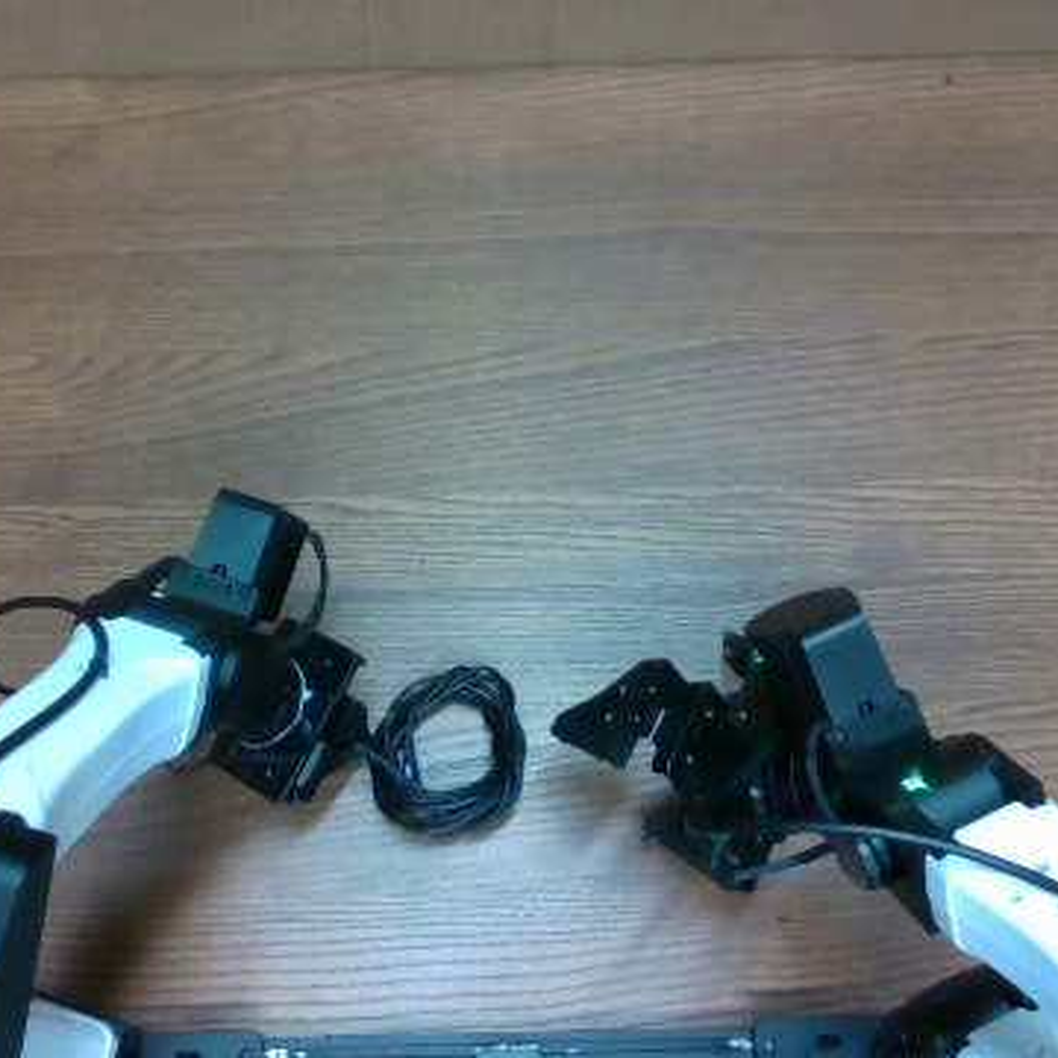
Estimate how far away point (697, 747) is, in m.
0.751
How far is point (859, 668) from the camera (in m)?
0.656
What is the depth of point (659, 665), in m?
0.771
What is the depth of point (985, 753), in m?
0.618
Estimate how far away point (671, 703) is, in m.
0.770
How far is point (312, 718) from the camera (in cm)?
79.1
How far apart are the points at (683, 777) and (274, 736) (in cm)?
23.2
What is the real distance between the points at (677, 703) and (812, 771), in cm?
9.2
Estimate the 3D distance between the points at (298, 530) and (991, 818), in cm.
38.1
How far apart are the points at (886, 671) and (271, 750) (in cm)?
34.8
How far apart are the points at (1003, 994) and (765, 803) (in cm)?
14.9
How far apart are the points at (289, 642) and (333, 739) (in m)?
0.067
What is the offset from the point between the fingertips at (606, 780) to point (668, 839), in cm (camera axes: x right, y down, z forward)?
3.8, 3.6, -0.2
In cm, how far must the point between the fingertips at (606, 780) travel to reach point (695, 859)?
7.1
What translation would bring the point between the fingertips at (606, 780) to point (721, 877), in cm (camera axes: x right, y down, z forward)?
6.2, 4.9, -4.7
